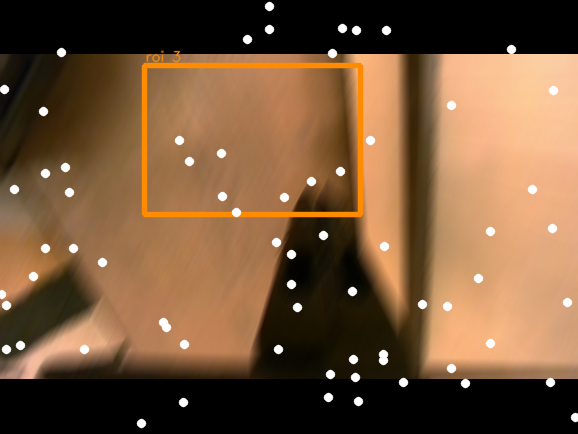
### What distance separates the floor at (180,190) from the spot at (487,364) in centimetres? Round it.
43 cm.

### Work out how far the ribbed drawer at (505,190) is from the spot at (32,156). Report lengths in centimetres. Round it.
54 cm.

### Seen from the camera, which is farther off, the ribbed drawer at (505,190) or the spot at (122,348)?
The spot at (122,348).

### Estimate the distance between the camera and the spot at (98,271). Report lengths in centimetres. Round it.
48 cm.

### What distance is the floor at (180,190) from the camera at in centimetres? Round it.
46 cm.

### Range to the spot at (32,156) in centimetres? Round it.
40 cm.

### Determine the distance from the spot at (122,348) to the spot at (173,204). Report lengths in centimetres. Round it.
30 cm.

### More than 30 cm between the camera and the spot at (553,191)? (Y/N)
N.

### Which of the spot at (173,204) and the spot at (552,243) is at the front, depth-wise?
The spot at (552,243).

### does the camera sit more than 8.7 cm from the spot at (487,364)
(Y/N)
Y.

